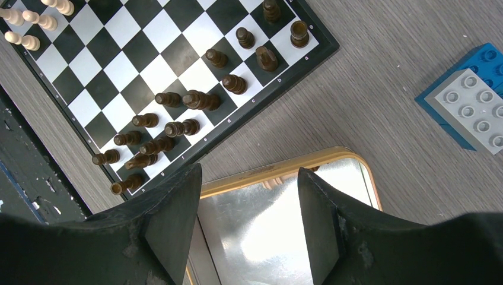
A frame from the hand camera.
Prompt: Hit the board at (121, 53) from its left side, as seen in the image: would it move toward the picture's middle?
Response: Yes

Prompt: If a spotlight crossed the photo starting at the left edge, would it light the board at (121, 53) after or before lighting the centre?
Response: Before

